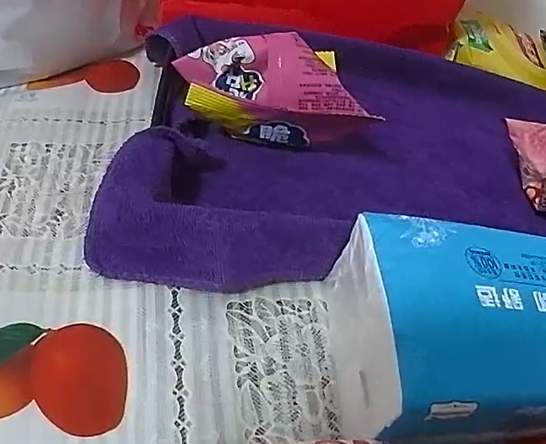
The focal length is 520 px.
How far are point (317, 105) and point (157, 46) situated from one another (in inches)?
5.46

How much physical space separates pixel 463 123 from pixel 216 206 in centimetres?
21.8

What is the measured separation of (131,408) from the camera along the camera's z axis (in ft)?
0.625

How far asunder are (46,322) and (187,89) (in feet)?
0.536

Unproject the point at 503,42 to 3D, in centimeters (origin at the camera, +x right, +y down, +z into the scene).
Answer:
(20.8, -17.6, 43.2)

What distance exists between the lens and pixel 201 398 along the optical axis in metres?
0.199

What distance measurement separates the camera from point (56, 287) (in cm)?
22.4

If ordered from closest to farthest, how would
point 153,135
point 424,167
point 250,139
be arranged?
1. point 153,135
2. point 250,139
3. point 424,167

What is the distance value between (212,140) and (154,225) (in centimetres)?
10.3

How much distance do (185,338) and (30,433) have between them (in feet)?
0.255

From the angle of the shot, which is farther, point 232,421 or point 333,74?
point 333,74

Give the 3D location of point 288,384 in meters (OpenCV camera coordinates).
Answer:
(0.006, 0.068, 0.210)

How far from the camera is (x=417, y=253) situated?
0.193m

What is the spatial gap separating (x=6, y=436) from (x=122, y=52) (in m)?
0.300

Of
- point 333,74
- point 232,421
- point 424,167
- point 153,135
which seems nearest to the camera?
point 232,421

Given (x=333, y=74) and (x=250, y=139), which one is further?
(x=250, y=139)

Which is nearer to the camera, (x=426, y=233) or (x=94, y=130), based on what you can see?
(x=426, y=233)

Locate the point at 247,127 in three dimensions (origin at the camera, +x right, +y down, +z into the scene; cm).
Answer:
(-1.4, -5.4, 29.3)

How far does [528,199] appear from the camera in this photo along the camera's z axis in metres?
0.335

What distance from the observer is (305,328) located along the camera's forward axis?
23.1 cm

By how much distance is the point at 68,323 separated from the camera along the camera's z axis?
213 mm

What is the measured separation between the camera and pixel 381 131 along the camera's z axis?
351 mm

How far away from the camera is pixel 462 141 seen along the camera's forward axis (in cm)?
36.5
